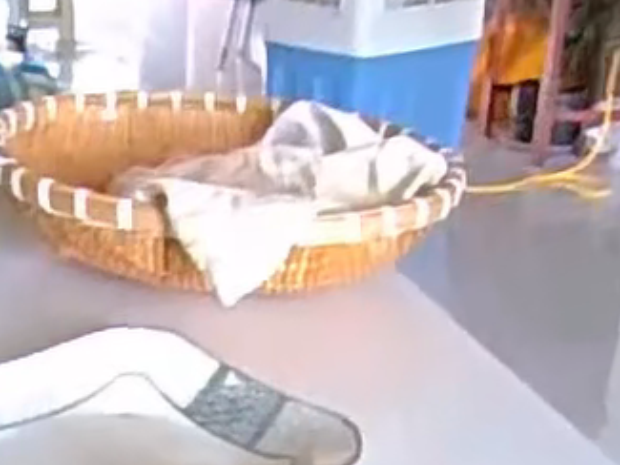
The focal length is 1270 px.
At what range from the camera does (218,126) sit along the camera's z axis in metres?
1.008

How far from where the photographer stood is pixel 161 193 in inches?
27.92

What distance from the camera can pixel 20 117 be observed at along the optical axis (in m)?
0.914

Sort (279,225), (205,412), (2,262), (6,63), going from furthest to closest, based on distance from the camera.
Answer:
(6,63) > (2,262) > (279,225) > (205,412)

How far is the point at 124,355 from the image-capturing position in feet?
2.132

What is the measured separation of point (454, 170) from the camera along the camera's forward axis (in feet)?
2.756

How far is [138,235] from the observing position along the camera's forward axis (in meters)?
0.725

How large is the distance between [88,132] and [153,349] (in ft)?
1.085

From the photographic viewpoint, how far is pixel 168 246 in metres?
0.724

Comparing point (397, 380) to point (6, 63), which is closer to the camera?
point (397, 380)

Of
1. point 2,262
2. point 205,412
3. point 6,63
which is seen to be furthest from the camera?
point 6,63

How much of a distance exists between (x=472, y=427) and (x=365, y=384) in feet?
0.284

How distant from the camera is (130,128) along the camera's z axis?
0.965 metres

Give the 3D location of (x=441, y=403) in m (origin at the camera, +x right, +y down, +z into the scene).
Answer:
(0.076, 0.100, 0.749)

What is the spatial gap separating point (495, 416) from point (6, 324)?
362 millimetres

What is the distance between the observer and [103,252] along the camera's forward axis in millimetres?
738

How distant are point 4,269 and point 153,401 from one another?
0.303m

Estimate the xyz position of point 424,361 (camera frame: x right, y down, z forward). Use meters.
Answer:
(0.069, 0.078, 0.779)

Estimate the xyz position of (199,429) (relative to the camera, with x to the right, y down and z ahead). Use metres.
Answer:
(-0.053, 0.095, 0.608)

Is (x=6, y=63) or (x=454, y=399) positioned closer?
(x=454, y=399)

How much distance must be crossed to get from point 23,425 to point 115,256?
0.166m

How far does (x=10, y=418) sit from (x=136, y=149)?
399 mm
